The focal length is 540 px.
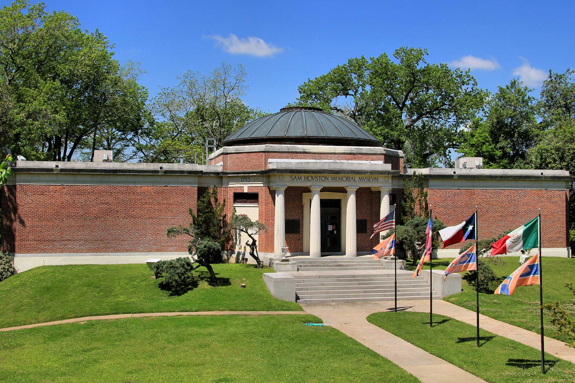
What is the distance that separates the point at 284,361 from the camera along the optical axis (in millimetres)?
14906

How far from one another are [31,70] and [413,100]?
34.6m

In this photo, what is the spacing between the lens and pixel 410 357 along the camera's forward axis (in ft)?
51.3

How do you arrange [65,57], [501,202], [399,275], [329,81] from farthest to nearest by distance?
[329,81]
[65,57]
[501,202]
[399,275]

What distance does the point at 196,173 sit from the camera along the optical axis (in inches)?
1212

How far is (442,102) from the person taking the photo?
177ft

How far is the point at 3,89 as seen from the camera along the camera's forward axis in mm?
34844

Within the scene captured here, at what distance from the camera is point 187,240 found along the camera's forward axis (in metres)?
30.6

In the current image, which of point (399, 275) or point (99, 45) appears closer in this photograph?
point (399, 275)

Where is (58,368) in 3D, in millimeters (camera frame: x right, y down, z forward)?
(-6114, 4729, 14445)

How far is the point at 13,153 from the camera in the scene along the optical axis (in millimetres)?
39625

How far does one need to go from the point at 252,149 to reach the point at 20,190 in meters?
12.7

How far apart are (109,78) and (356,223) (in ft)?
88.7

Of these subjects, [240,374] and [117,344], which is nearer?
[240,374]

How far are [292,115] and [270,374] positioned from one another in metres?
24.0

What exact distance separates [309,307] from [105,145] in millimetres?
38628

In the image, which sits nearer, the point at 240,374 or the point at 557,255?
the point at 240,374

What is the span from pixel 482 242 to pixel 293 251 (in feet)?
33.9

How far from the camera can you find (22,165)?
2870cm

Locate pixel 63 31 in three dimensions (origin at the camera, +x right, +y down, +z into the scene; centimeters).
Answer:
(-1748, -1247, 4219)

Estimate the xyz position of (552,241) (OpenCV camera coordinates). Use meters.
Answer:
(16.79, 3.18, 34.22)

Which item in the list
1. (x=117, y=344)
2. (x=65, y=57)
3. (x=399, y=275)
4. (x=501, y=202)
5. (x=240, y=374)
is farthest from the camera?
(x=65, y=57)

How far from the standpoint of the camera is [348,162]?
30.1 m
